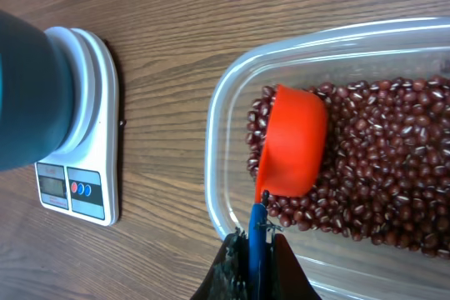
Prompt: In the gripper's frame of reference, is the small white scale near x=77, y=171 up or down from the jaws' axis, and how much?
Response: Down: 3.2 inches

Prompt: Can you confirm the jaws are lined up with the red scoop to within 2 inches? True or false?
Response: True

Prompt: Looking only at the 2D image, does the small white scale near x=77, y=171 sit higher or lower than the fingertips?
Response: Higher

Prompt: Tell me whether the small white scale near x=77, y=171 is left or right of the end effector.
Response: Left

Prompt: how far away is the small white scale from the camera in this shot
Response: 12.2 inches

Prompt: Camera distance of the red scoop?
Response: 5.5 inches

